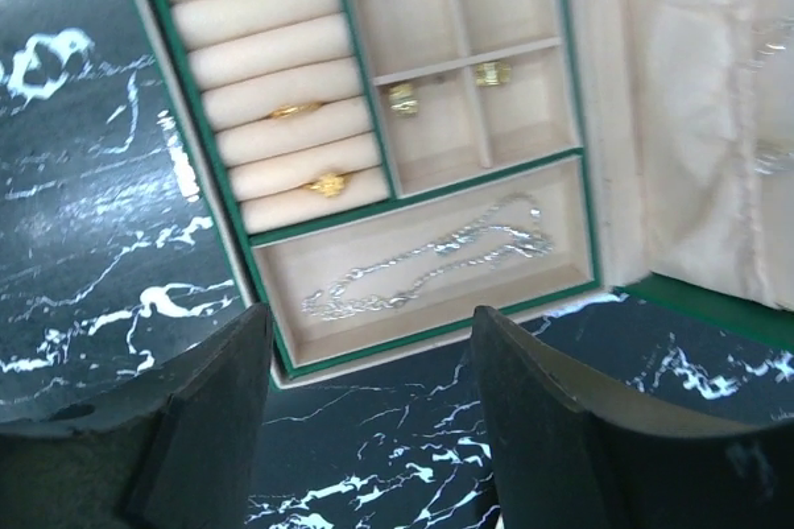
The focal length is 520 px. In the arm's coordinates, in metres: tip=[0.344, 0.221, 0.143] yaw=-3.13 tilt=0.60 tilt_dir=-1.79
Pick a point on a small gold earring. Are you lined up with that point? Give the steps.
Small gold earring: pixel (402, 96)
Where the gripper would land if it went straight down: (342, 234)
Offset right in the image: about 0.028 m
Offset up in the image: about 0.060 m
Image right, in the arm's axes = (cos(yaw), sin(yaw)) = (cos(-3.13), sin(-3.13)) = (-1.000, -0.012)
Image up, in the arm's axes = (-sin(yaw), cos(yaw)) = (0.012, -1.000)
Move = offset right * image right + offset up * image up = 0.028 * (-1.000, -0.012) + 0.060 * (0.012, -1.000) = (-0.027, -0.060) m
Target = tip + move = (0.344, 0.221) + (-0.027, -0.060) = (0.317, 0.161) m
Length of the move = sqrt((-0.027)^2 + (-0.060)^2) = 0.066 m
Lined up (within 0.02 m)? 0.066 >= 0.02, so no
